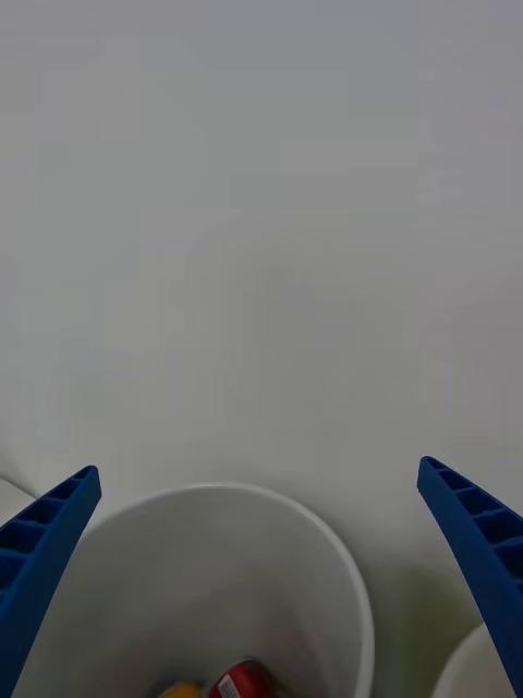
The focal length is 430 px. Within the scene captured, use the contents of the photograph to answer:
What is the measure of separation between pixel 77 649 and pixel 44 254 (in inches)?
12.63

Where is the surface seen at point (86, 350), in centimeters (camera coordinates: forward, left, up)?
(40.7, 16.6, -0.1)

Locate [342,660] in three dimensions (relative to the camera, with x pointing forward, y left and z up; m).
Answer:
(0.258, -0.050, -0.189)

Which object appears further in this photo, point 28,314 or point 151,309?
point 28,314

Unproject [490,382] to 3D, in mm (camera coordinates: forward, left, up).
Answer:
(223, -121, -17)

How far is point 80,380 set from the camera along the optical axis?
1.434ft

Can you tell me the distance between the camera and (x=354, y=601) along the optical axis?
24.1 cm

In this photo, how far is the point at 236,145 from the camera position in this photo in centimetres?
25.8

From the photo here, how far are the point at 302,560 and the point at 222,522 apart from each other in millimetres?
69

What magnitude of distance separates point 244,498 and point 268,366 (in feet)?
0.339

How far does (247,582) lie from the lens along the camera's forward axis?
33.3cm

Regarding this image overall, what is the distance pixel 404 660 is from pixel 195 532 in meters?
0.191

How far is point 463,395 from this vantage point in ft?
0.766

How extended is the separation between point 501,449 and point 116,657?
0.998 ft

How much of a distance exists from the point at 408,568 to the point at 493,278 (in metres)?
0.209

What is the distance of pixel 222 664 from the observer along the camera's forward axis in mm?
346

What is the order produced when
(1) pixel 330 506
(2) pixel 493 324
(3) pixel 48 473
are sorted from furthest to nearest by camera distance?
(3) pixel 48 473
(1) pixel 330 506
(2) pixel 493 324

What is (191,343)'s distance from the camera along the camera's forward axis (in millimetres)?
331

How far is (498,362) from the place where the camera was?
0.718ft

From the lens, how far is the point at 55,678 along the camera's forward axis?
0.904 feet

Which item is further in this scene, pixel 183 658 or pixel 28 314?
pixel 28 314

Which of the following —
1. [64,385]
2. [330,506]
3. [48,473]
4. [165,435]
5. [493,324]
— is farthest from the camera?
[48,473]
